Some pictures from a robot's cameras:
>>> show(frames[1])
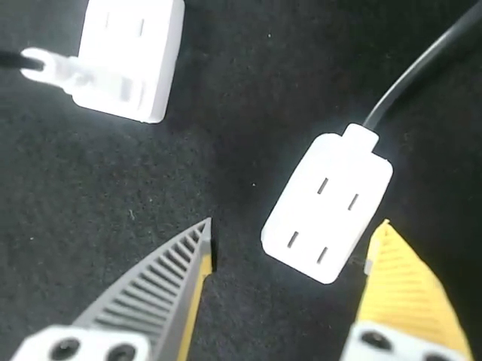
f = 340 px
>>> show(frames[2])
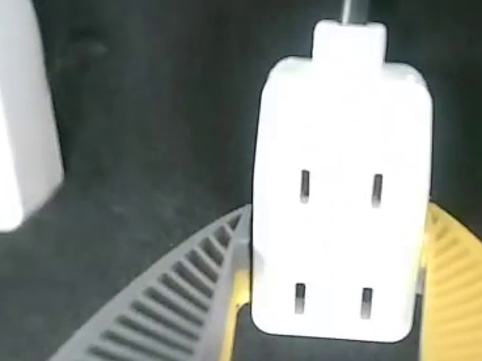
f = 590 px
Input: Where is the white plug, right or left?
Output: right
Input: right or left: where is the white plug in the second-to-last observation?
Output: right
